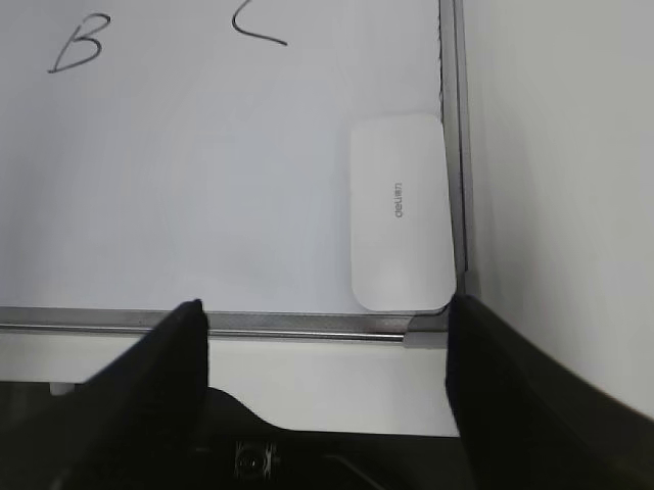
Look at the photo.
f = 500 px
what is distance of the point at x=103, y=473 to the camera
68 mm.

Of the point at x=123, y=31 and the eraser seen at x=399, y=228, which is a longer way from the camera?
The point at x=123, y=31.

i need the depth for the point at x=22, y=194
409 mm.

Camera distance of the point at x=403, y=17?
395 mm.

What distance separates the point at x=240, y=130 from the camera?
389 mm.

Depth-wise, the point at x=484, y=279 or the point at x=255, y=75: which comes first?
The point at x=484, y=279.

distance from the point at x=484, y=279 to the eraser seen at x=399, y=228?
65 mm.

